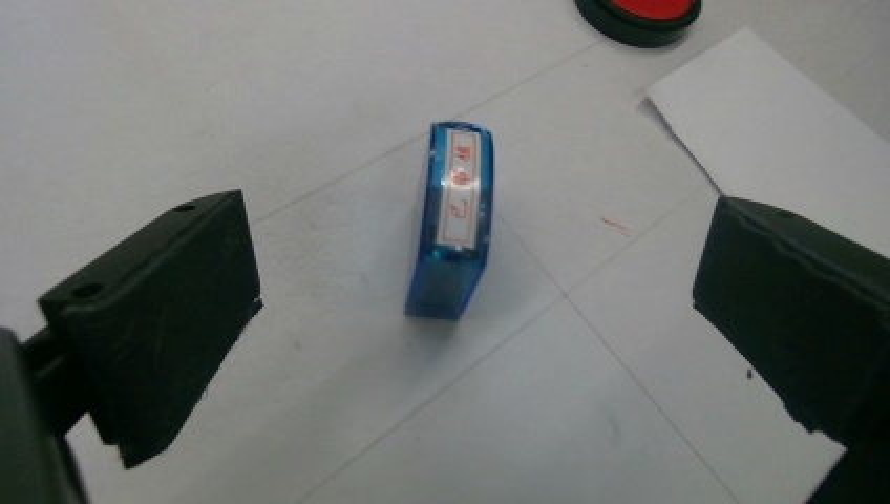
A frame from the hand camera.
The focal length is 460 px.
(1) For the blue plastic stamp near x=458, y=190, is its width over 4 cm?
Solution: No.
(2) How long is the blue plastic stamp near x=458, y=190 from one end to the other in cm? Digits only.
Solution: 6.6
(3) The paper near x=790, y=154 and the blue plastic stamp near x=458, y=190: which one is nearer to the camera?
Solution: blue plastic stamp
